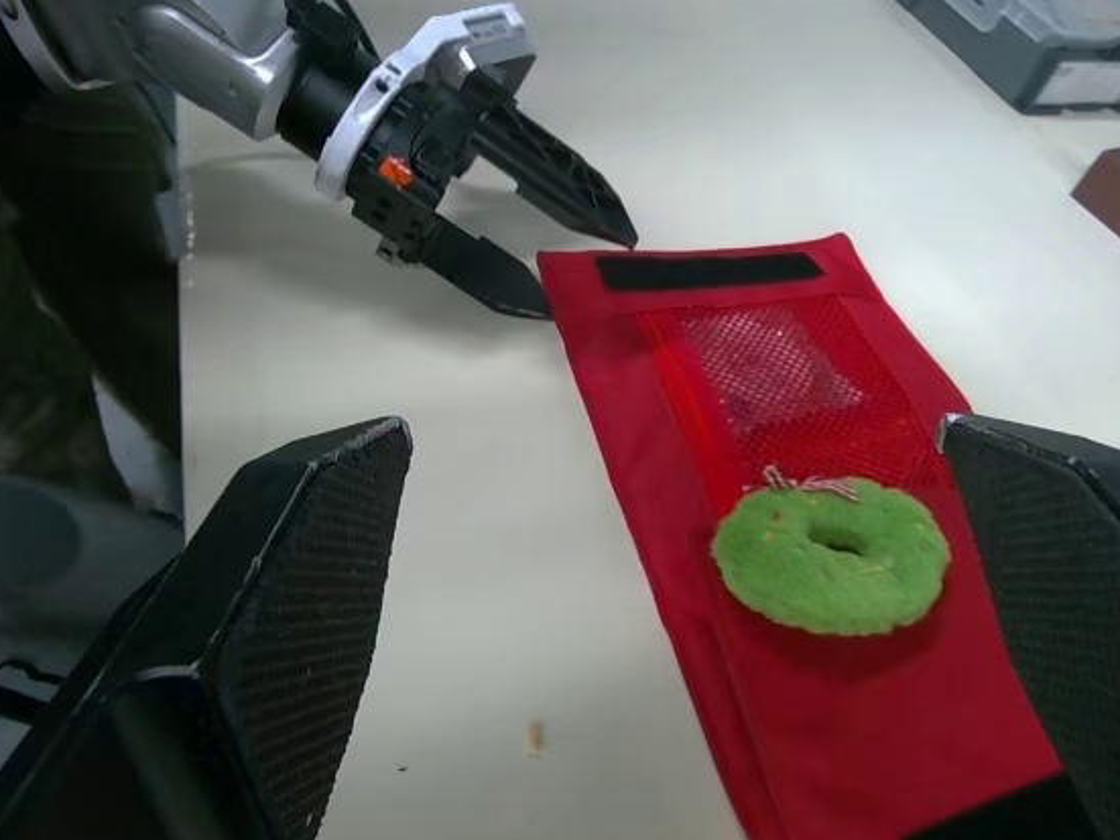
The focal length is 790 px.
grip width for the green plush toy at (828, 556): 7.7 centimetres
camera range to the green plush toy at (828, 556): 26.0 centimetres
